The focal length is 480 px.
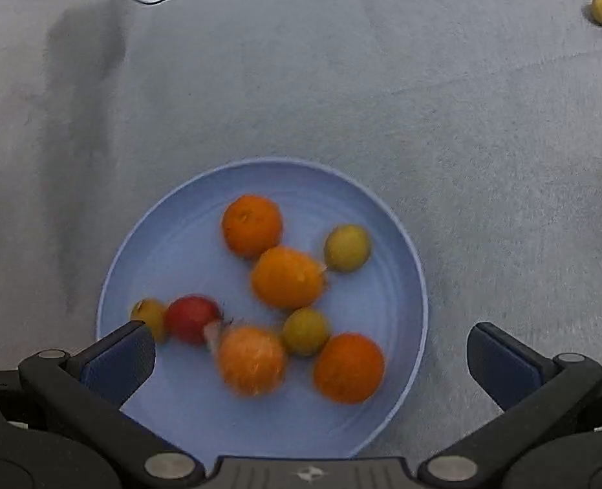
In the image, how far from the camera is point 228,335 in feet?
0.841

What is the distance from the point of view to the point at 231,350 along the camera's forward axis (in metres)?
0.249

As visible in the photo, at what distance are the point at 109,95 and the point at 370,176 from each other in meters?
0.236

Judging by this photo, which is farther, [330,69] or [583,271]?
[330,69]

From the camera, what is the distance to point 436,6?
359mm

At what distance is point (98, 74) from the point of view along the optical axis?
36.3 centimetres

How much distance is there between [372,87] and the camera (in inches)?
13.52

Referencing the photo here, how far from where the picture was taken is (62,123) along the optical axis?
0.310m

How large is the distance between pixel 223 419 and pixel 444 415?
126mm

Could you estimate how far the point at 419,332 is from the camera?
24.5cm

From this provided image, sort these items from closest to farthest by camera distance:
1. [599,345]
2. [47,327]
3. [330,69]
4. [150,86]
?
[599,345] → [47,327] → [330,69] → [150,86]

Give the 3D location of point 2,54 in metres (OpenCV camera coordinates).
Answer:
(-0.216, -0.131, 0.277)

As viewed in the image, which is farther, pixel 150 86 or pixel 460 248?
pixel 150 86

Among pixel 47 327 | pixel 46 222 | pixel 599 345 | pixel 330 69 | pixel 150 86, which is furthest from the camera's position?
pixel 150 86

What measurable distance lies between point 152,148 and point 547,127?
0.978 feet

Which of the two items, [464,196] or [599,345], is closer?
[599,345]

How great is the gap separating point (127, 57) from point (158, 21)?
54mm

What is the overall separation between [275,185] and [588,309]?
211mm

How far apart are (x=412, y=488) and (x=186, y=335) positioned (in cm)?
23.3

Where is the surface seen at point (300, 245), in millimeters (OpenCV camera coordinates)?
(0, 1, 296)

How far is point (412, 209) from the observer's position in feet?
0.986

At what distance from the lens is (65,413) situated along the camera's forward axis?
74mm

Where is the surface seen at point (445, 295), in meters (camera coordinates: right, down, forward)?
(0.085, 0.031, 0.274)
